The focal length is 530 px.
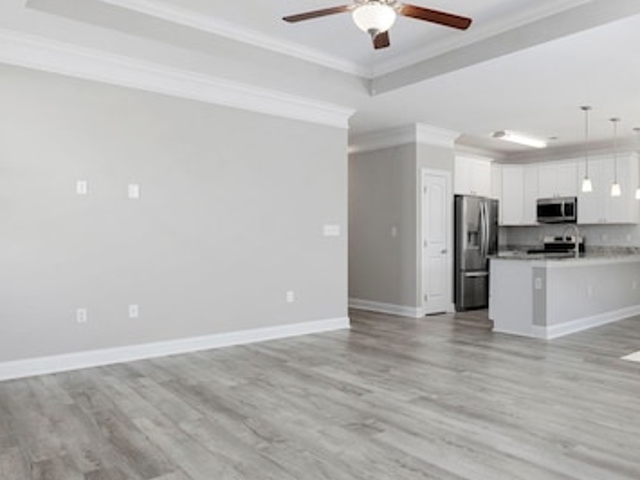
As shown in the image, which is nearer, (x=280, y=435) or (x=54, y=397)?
(x=280, y=435)

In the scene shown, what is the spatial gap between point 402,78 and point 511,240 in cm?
531

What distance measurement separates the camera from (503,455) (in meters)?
2.60

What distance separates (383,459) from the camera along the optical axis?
2.68 metres

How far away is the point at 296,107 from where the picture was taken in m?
6.25

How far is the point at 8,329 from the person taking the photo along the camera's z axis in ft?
15.5

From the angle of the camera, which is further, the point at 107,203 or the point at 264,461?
the point at 107,203

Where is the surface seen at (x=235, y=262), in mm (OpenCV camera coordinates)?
(-850, 240, 5872)

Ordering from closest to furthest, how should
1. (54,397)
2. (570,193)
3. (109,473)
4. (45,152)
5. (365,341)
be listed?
(109,473) < (54,397) < (45,152) < (365,341) < (570,193)

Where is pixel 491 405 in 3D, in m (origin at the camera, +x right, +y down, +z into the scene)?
(1.17, 1.12, 3.41)

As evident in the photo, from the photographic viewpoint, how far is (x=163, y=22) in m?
4.70

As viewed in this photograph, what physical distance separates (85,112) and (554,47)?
4077 millimetres

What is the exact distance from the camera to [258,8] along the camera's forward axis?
4.43 metres

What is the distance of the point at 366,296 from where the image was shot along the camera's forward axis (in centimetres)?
835

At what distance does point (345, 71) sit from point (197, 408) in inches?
147

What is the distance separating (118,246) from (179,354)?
3.84ft

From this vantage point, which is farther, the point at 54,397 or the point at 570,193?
the point at 570,193

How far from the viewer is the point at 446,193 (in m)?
7.87

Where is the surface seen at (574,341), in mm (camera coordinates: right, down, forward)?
(2771, 1112, 5320)

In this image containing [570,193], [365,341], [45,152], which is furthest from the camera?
[570,193]

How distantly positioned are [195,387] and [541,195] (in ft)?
22.3

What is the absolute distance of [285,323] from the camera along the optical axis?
6.22 meters

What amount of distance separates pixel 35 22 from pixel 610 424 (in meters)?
4.99
